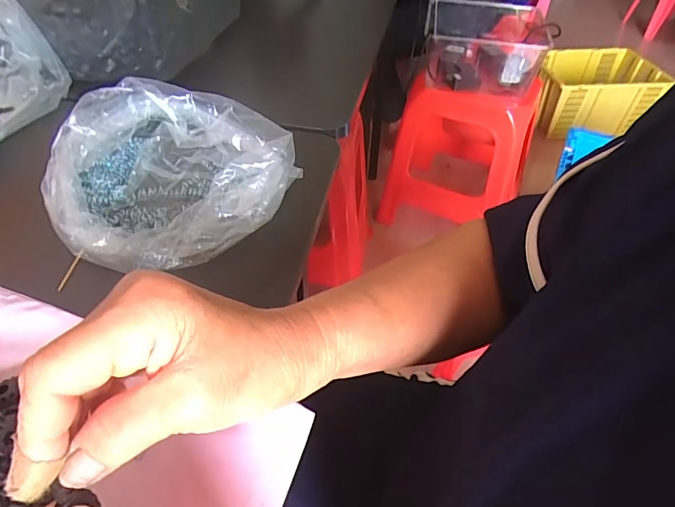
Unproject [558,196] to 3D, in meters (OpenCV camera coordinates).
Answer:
(0.135, -0.035, 0.278)

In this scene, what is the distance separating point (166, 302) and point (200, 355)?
2.4 cm

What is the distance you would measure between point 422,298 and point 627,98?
2001mm

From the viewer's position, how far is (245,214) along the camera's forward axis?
1.209ft

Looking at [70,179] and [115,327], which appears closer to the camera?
[115,327]

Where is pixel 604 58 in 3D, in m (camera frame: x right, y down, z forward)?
(1.172, -0.855, 2.000)

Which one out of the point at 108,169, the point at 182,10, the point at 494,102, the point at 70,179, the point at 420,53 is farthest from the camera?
the point at 420,53

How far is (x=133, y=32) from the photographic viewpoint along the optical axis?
0.501 meters

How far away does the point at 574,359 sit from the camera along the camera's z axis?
0.202 metres

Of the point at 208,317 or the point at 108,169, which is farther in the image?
the point at 108,169

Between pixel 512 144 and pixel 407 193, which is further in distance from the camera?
pixel 407 193

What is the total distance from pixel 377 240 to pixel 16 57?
3.656 feet

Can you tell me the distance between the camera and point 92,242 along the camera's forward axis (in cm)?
33.1

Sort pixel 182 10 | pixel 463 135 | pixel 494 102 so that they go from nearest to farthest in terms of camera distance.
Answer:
pixel 182 10 < pixel 494 102 < pixel 463 135

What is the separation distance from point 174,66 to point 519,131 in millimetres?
987

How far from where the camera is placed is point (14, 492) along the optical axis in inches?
6.53

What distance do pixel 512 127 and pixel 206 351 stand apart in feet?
4.028

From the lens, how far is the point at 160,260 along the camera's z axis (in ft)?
1.107

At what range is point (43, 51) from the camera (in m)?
0.514

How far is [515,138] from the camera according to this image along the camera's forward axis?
4.095ft

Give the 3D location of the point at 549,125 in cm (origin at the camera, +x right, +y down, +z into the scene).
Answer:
(88.8, -53.6, 190.4)

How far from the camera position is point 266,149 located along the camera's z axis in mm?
397

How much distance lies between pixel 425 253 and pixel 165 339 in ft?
0.651
